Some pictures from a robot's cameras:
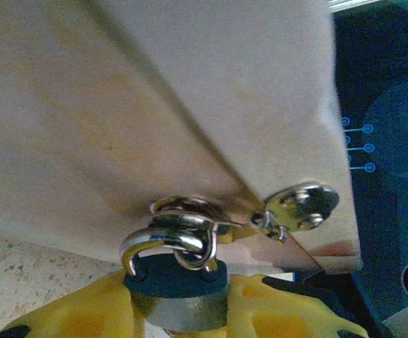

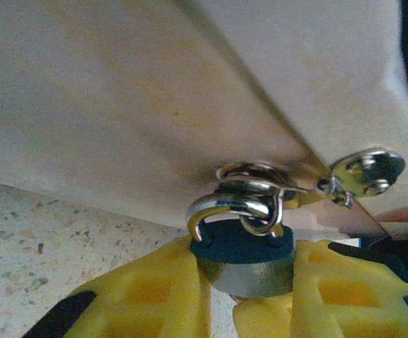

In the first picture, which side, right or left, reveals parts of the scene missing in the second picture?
right
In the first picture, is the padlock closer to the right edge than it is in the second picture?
no
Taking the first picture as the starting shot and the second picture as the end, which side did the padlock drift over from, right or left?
left
